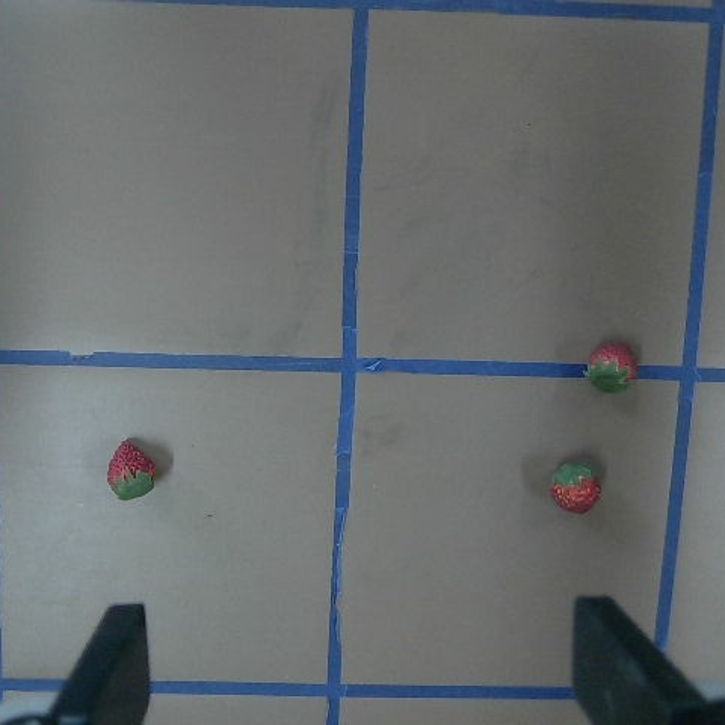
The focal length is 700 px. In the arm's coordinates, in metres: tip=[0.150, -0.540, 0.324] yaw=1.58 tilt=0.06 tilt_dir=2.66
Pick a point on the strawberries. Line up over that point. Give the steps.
Strawberries: pixel (130, 470)
Going straight down, the gripper lands at: (313, 423)
Offset right in the image ~ -0.120 m
Offset up in the image ~ -0.025 m
Image right, in the arm's axes = (cos(yaw), sin(yaw)) = (cos(1.58), sin(1.58)) = (-0.009, 1.000)
Image up, in the arm's axes = (-sin(yaw), cos(yaw)) = (-1.000, -0.009)
Move = offset right * image right + offset up * image up = -0.120 * (-0.009, 1.000) + (-0.025) * (-1.000, -0.009) = (0.026, -0.120) m
New position = tip + move = (0.150, -0.540) + (0.026, -0.120) = (0.176, -0.660) m
Length of the move = sqrt(0.026**2 + (-0.120)**2) = 0.123 m
Lined up already (within 0.02 m)? 0.123 >= 0.02, so no
